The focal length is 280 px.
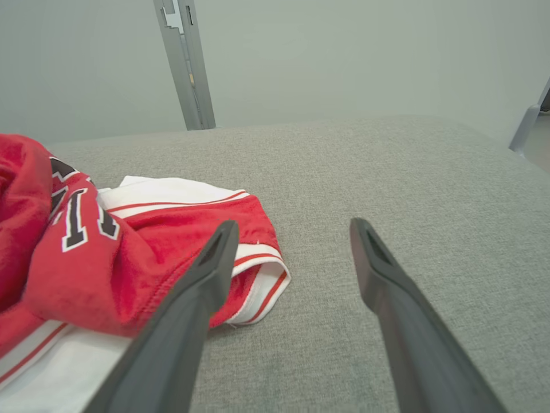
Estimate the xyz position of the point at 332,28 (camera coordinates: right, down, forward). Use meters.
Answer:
(0.130, -0.401, 0.628)

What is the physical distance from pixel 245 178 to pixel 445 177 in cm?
20.6

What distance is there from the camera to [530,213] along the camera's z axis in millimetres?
243

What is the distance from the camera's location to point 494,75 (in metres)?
0.743

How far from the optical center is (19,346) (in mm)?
131

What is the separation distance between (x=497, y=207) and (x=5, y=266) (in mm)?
355

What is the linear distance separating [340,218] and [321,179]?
6.1cm

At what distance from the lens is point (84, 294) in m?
0.130

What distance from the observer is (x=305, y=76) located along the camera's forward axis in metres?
0.683

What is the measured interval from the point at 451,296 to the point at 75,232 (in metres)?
0.230

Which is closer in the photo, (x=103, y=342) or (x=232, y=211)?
(x=103, y=342)

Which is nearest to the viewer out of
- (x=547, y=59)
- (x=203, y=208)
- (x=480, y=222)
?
(x=203, y=208)

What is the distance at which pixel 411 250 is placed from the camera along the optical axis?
8.32 inches

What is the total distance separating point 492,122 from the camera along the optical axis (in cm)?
83.8

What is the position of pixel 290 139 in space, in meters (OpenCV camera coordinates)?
(0.021, -0.088, 0.370)

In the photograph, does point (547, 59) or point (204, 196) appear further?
point (547, 59)

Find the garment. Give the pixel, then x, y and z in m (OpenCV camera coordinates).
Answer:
(3,229), at (-0.139, 0.012, 0.144)

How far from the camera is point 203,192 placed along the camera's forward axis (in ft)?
0.762
